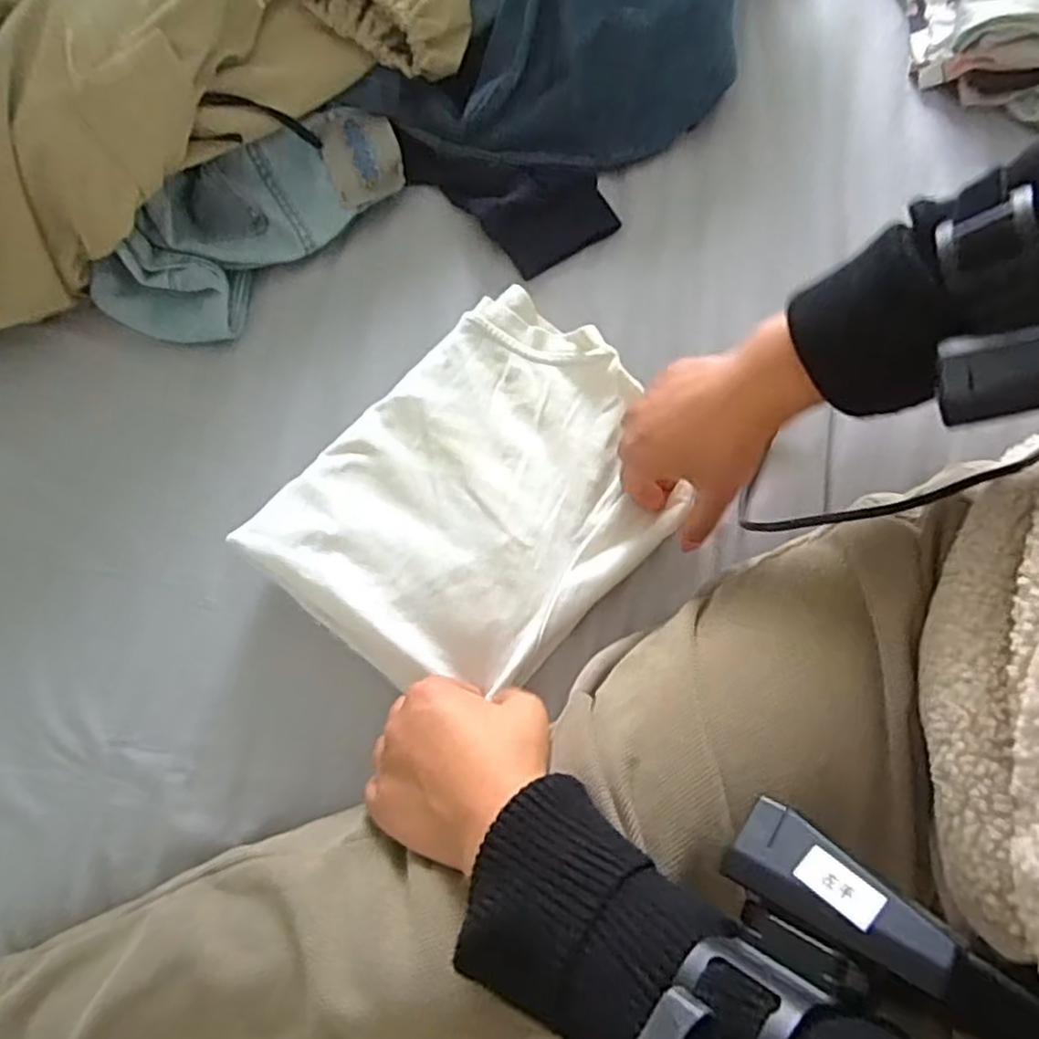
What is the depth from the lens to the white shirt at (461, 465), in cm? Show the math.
Edge pixels: (332, 634), (616, 350)
Actual size parallel to the image plane ≈ 26.1 cm
Apparent size = √((616 - 332)² + (634 - 350)²) = 402 px
Focal length ≈ 720 px
Depth = focal length × actual size / apparent size = 720 × 26.1 / 402 = 46.7 cm
